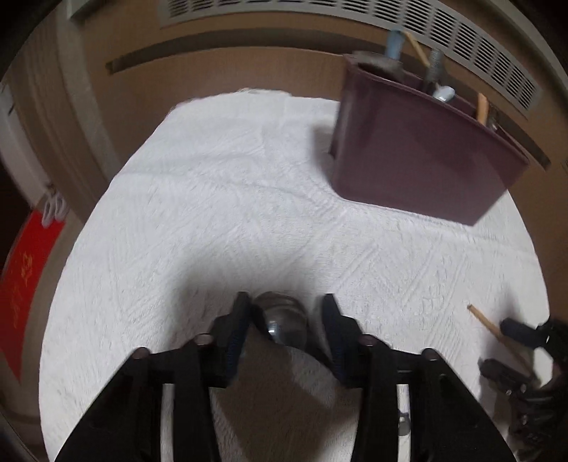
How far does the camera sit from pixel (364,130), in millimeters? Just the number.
121

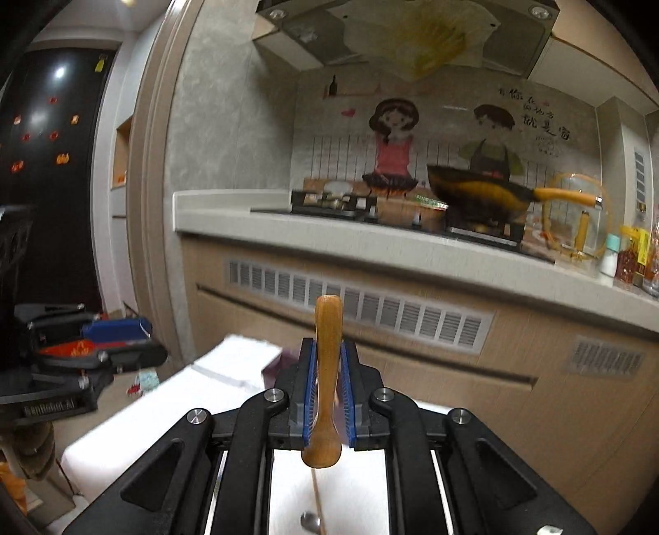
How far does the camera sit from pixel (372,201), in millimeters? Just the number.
775

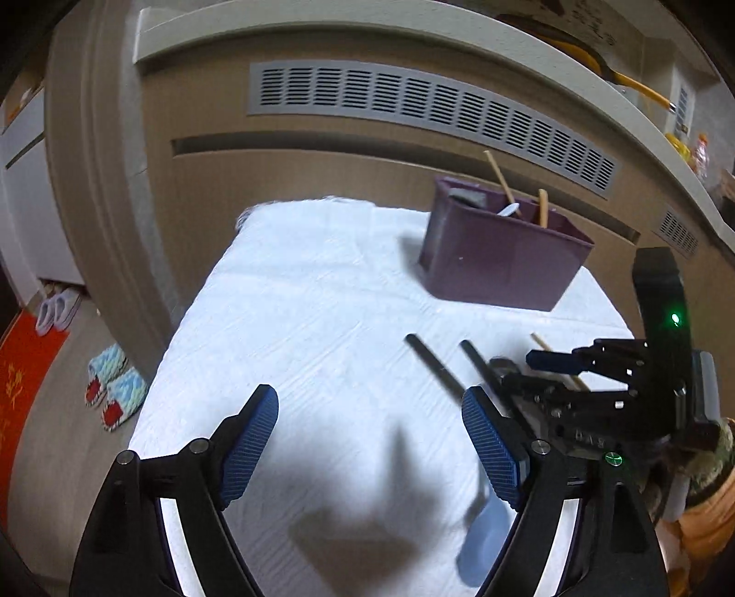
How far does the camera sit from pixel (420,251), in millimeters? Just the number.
348

